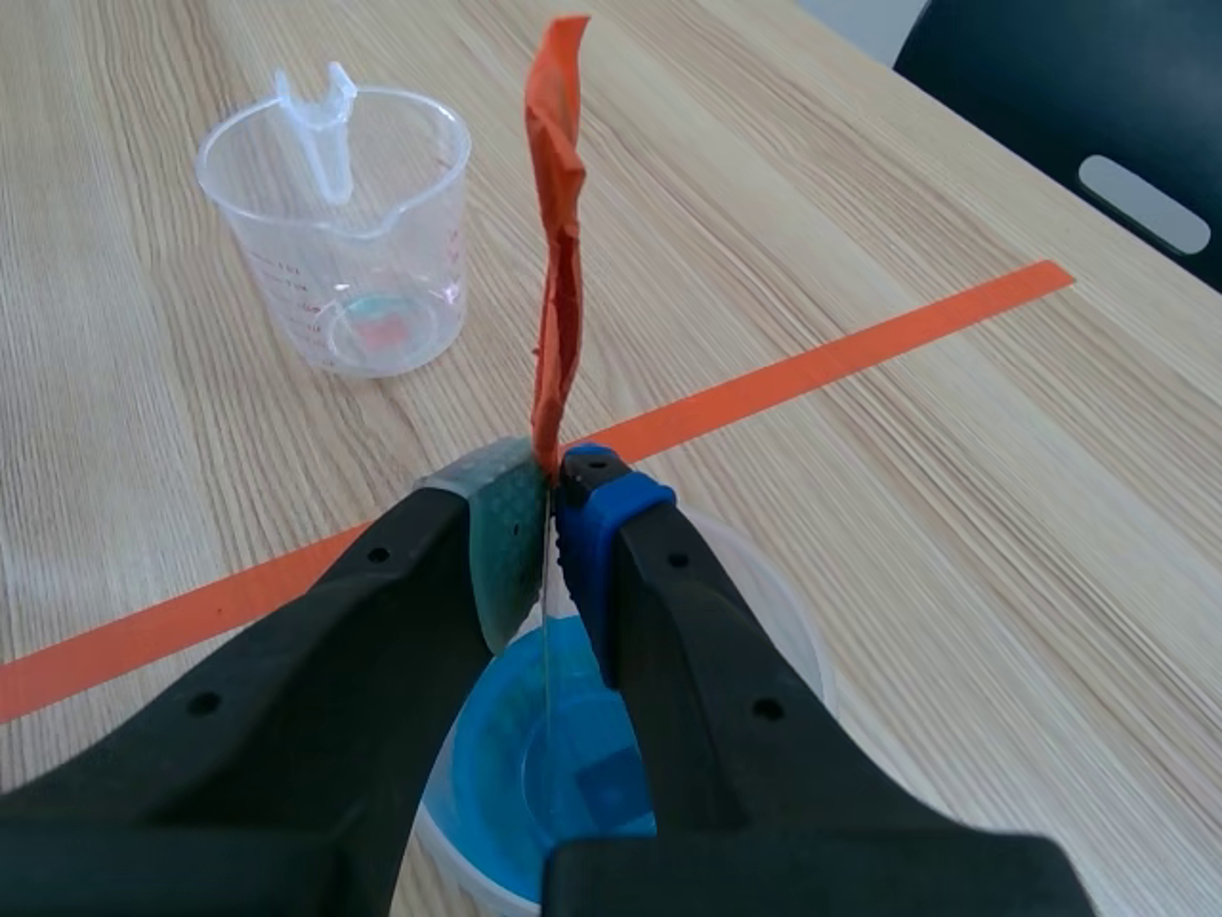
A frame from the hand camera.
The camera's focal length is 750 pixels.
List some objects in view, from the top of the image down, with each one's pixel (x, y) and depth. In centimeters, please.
1. black chair: [1056, 83]; 55.8 cm
2. white plastic clip: [321, 127]; 29.1 cm
3. clear plastic measuring cup: [344, 209]; 31.2 cm
4. orange tape strip: [44, 677]; 23.2 cm
5. blue round object: [545, 755]; 21.6 cm
6. clear bowl: [447, 828]; 19.7 cm

